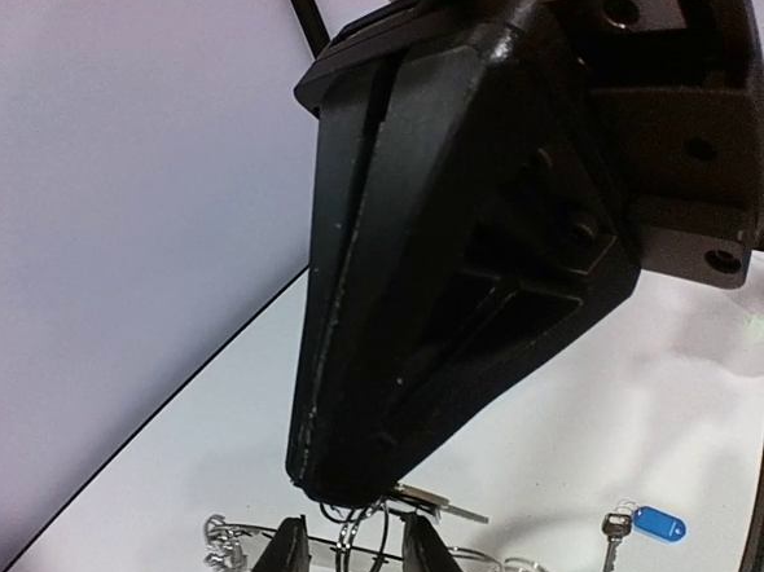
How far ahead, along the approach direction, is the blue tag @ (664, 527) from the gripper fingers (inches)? The remaining forward travel before the fingers are even with the blue tag @ (664, 527) is 3.9 in.
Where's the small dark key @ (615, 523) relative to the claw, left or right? To bring the tool in line with the small dark key @ (615, 523), nudge it right.
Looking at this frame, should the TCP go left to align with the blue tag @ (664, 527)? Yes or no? No
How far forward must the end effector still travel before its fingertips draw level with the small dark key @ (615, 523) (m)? The approach depth from the fingertips to the small dark key @ (615, 523) is about 0.121 m.
